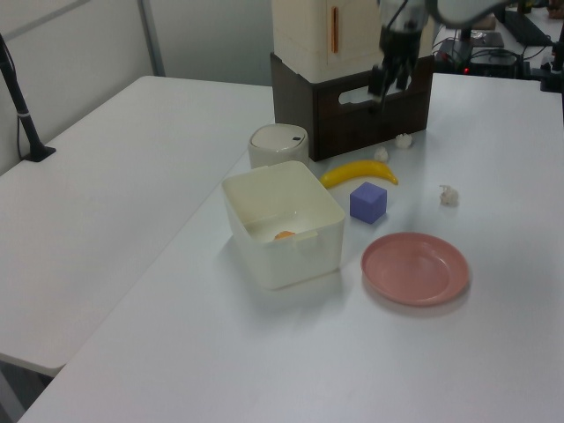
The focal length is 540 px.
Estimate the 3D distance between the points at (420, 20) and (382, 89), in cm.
14.1
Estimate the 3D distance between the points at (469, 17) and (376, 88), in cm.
25.5
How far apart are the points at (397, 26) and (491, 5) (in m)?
0.184
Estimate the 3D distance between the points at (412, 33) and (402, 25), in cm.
4.0
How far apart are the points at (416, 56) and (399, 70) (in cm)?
8.3
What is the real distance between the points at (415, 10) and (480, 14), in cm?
13.8
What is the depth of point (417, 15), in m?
0.935
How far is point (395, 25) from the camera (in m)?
0.954
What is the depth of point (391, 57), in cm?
100.4
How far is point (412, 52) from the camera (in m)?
0.998
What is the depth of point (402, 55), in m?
0.997
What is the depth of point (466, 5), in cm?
80.7
